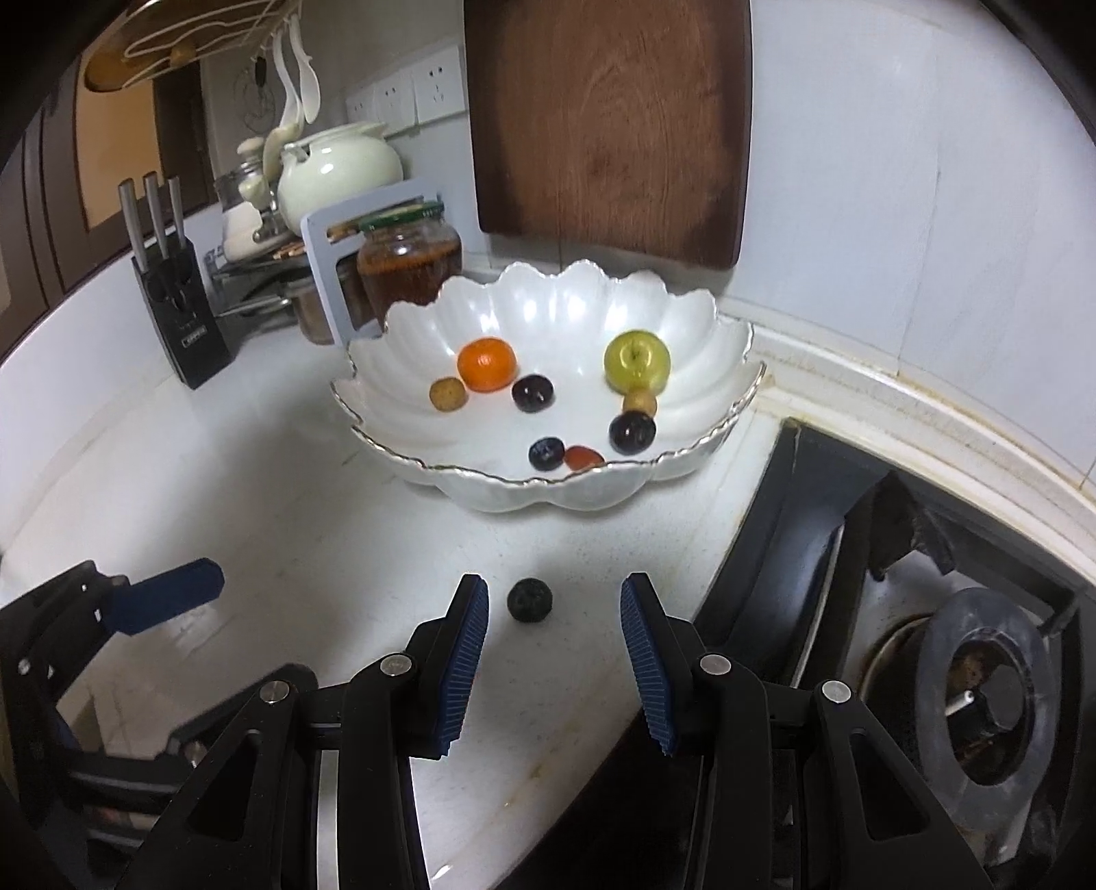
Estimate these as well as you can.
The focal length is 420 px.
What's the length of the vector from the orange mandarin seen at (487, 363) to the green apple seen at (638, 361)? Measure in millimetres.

110 mm

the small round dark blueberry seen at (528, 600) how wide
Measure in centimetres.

2.2 cm

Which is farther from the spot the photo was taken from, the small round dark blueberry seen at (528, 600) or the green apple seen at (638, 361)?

the green apple

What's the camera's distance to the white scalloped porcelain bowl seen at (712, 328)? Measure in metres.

0.292 m

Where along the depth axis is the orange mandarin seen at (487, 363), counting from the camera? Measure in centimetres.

30.4 cm

